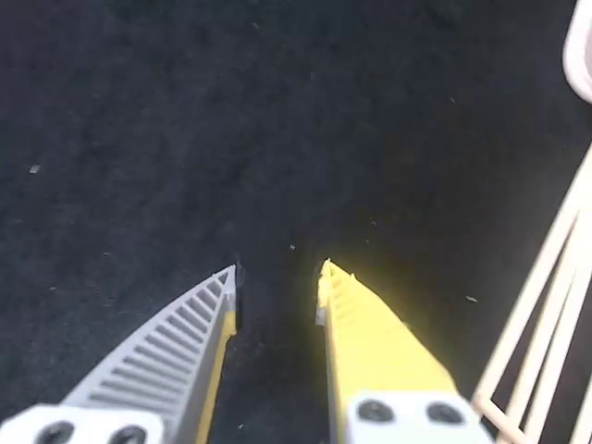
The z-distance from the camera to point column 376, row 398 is 8 centimeters.
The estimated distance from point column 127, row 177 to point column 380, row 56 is 11 centimeters.
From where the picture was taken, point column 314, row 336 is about 16 centimeters away.
